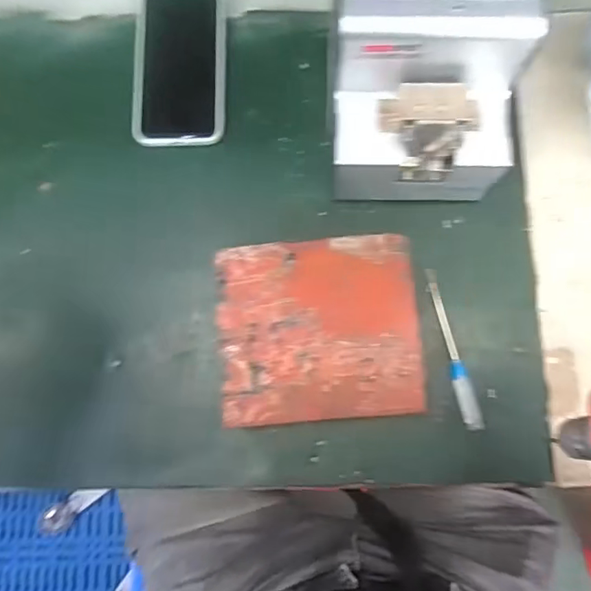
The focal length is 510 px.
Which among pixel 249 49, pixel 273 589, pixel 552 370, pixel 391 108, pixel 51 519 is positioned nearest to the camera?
pixel 391 108

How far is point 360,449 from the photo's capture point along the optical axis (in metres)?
0.40

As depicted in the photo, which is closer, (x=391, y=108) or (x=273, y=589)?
(x=391, y=108)

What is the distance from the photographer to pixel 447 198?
0.41 meters

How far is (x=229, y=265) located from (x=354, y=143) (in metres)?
0.12

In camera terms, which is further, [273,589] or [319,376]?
[273,589]

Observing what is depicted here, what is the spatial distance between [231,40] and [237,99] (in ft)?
0.18

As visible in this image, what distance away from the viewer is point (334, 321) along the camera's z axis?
14.63 inches

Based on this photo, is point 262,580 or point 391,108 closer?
point 391,108

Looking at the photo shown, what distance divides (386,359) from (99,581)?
100.3 cm

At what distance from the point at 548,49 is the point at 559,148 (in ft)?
0.31

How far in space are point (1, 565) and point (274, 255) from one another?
1081mm

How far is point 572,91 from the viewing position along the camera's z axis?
0.43m

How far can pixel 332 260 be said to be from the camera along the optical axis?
37.8 cm

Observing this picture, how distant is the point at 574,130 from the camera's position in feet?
1.41

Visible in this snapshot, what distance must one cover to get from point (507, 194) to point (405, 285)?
13.5 centimetres

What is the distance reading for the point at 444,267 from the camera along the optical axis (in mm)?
413

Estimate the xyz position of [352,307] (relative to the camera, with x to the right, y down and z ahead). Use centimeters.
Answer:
(4.2, 0.8, 37.2)

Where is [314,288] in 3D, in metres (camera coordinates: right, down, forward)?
(0.015, -0.006, 0.374)

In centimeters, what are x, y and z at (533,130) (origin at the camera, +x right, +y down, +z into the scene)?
(20.6, -14.3, 42.9)

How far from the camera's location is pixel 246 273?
0.38 metres

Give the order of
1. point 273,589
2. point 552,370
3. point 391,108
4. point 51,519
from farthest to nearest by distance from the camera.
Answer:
point 51,519
point 273,589
point 552,370
point 391,108

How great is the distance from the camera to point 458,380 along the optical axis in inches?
15.81
